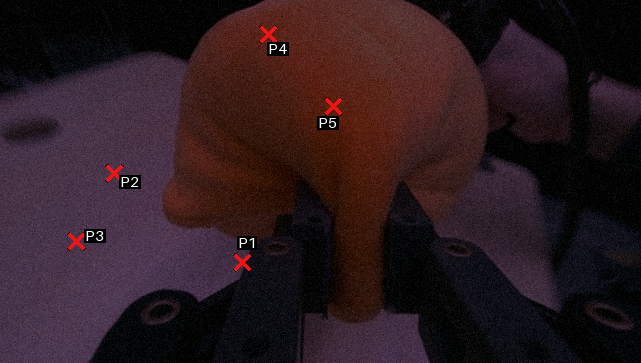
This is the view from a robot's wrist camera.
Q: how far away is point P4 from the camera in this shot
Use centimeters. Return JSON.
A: {"answer_cm": 7.8}
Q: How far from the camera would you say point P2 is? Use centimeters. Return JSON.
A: {"answer_cm": 31.4}
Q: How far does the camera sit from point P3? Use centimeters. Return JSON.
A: {"answer_cm": 25.0}
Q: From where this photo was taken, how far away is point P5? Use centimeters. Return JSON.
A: {"answer_cm": 7.3}
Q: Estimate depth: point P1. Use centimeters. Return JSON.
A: {"answer_cm": 25.5}
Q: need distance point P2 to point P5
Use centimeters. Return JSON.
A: {"answer_cm": 31.5}
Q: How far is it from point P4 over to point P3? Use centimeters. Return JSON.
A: {"answer_cm": 25.8}
